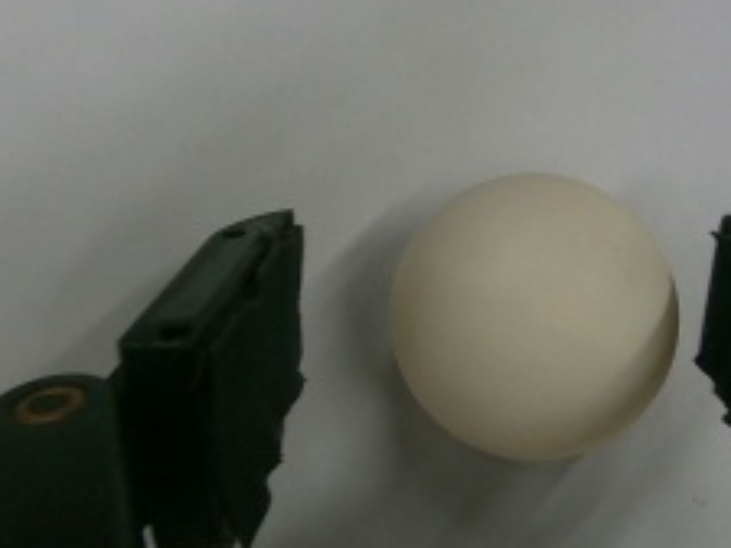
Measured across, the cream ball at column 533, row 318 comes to 4 cm.
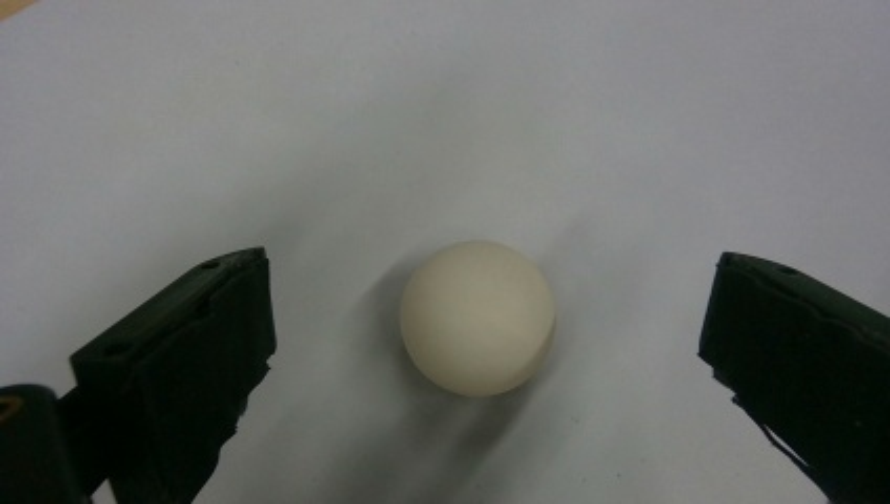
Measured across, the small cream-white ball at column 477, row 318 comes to 4 cm.
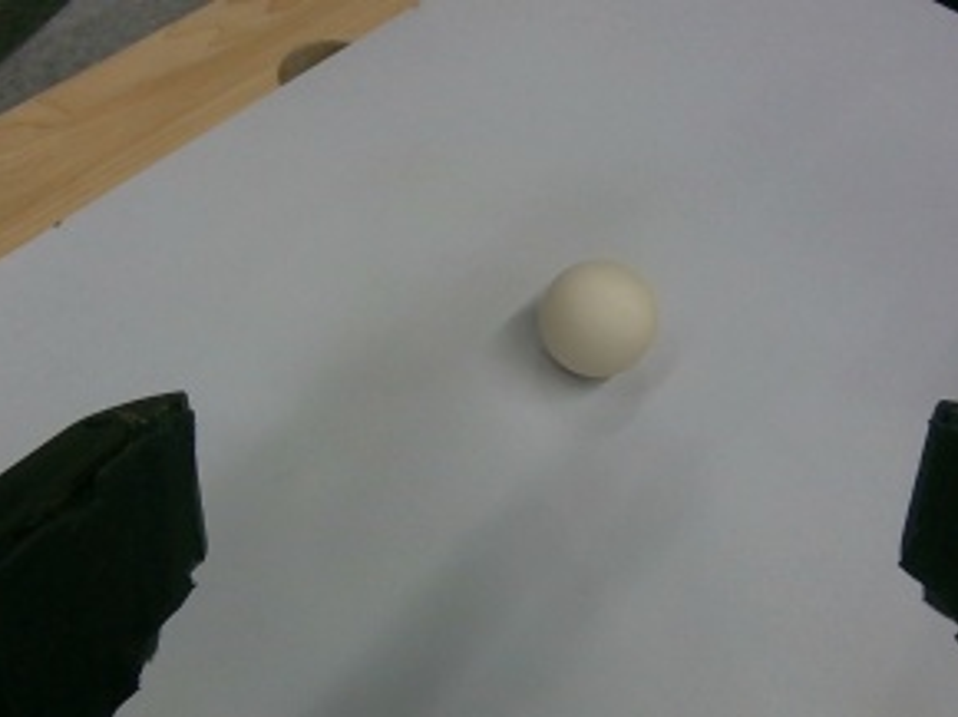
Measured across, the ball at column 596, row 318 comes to 4 cm.
